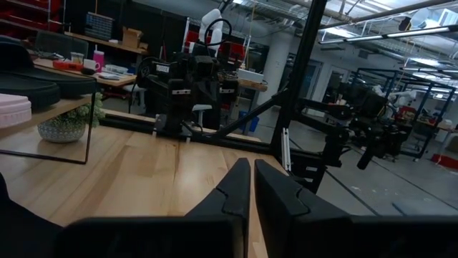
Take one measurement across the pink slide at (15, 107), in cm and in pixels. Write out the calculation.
True size ≈ 3.0 cm
Edge pixels: (15, 95), (15, 125)
Size in pixels = 125 - 95 = 30 px
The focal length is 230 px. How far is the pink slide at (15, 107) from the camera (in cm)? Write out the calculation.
Depth = focal length · true size / size in pixels = 230 · 3.0 / 30 = 23.0 cm
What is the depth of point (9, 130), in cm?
23.3
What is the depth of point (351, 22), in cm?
427.8
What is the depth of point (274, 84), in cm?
523.5
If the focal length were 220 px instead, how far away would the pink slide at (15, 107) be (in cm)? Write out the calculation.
Depth = focal length · true size / size in pixels = 220 · 3.0 / 30 = 22.0 cm
